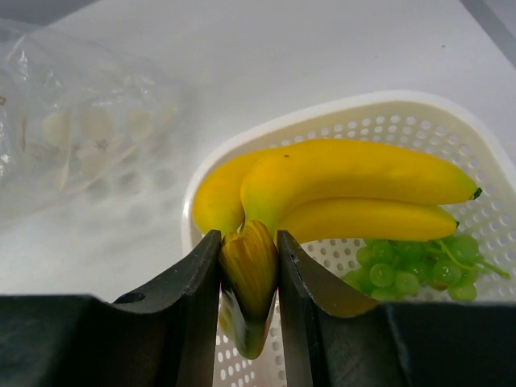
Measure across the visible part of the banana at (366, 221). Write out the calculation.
Physical size ≈ 2.6 cm
Endpoints: (366, 199), (367, 237)
Apparent size = sqrt((367 - 366)^2 + (237 - 199)^2) = 38 px
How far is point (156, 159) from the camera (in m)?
0.378
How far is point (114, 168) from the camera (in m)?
0.389
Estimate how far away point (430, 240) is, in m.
0.242
